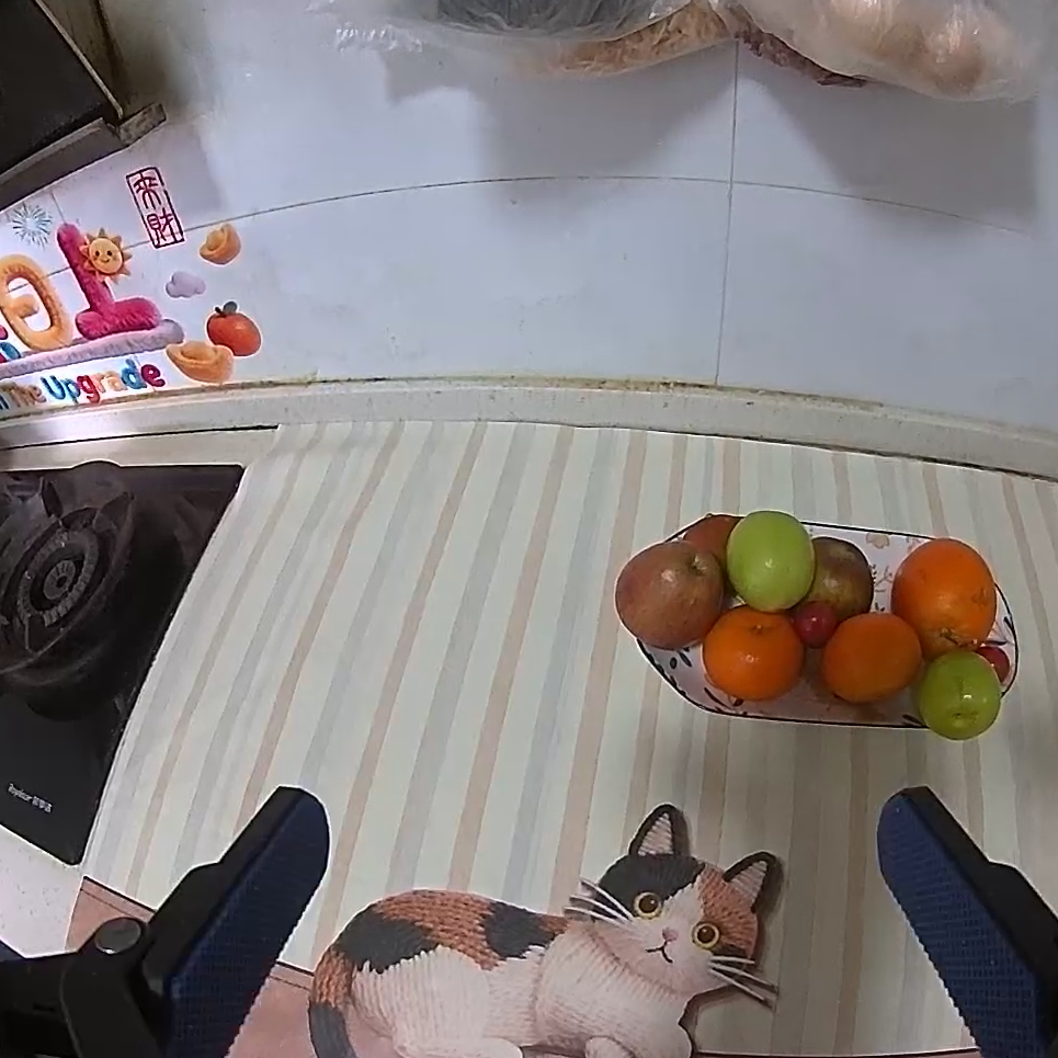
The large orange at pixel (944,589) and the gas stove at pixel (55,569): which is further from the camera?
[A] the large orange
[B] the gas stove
[B] the gas stove
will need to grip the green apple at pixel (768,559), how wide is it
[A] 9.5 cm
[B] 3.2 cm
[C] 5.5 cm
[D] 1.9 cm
[C] 5.5 cm
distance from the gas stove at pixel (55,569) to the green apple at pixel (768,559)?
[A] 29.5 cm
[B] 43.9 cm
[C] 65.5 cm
[C] 65.5 cm
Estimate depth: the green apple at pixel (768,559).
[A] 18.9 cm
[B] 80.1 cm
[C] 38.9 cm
[C] 38.9 cm
